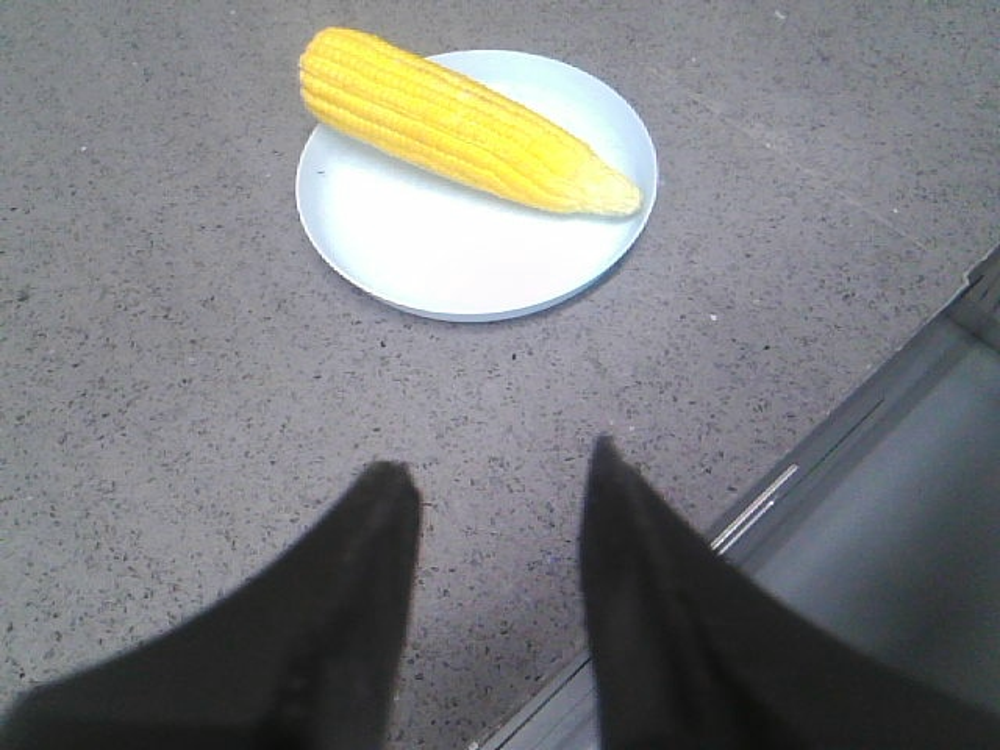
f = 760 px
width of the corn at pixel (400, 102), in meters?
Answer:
0.046 meters
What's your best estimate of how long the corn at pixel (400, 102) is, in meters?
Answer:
0.182 meters
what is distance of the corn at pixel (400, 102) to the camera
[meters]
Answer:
0.370 meters
